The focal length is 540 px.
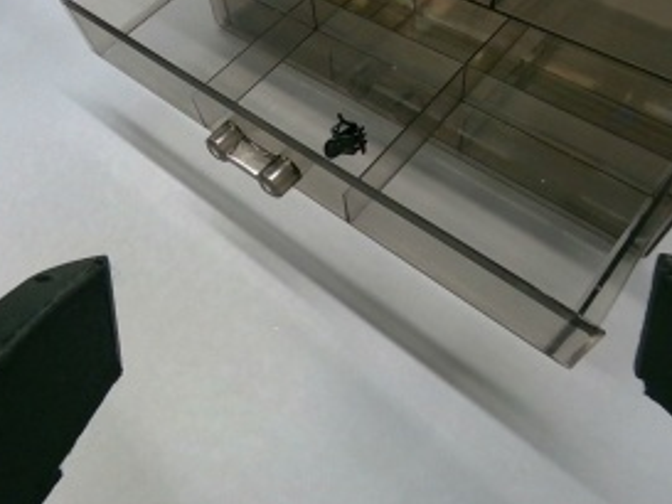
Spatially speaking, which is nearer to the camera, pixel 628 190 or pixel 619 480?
pixel 619 480

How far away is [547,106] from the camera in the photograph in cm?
18.3

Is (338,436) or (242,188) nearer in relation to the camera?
(338,436)

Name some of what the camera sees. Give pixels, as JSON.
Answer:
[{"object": "drawer", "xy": [323, 148]}]

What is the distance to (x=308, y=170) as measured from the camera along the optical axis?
165 mm

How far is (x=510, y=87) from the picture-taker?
7.34 inches

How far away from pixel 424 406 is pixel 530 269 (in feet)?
0.218

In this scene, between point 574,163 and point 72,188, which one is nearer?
point 574,163

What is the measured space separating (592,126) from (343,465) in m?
0.136

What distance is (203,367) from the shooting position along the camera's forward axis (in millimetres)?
189

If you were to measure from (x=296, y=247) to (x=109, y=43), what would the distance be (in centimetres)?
10.8

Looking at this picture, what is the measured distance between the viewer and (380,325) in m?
0.193

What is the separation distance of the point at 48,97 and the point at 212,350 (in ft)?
0.566

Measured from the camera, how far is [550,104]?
0.594 ft

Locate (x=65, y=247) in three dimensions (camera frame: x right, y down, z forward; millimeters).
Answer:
(-112, -2, 219)

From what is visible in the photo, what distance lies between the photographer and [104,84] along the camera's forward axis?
0.270 m

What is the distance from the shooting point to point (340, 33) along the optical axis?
0.729 ft

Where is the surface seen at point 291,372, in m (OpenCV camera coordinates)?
(-0.015, 0.041, 0.186)
